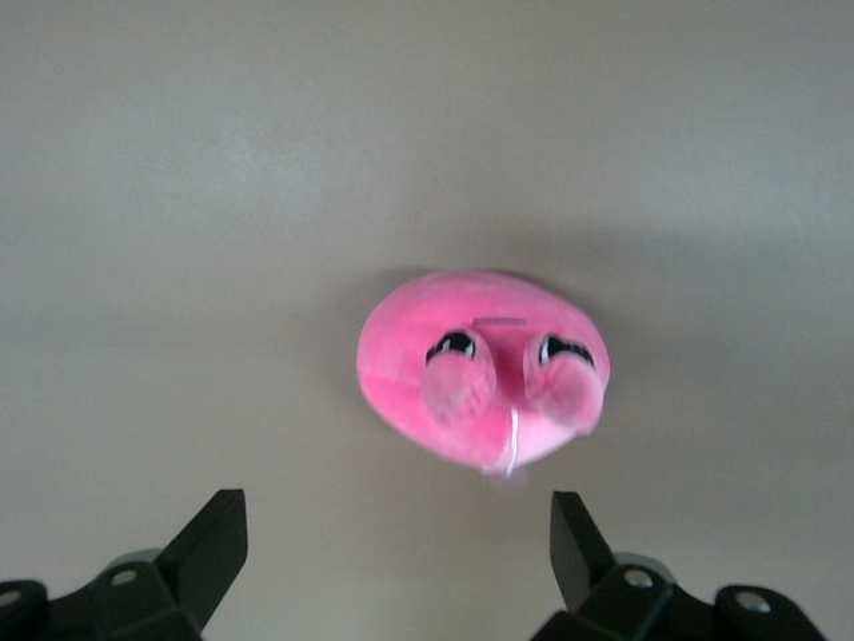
How far should the fingers shift up or down, in the wrist frame, to be in line with the toy? (in mm)
up 30
Teleop check — nudging the hand 70 millimetres forward, would it still be short of the toy?
yes
The toy, left or right of the fingertips, and how much? (in mm)
right 37
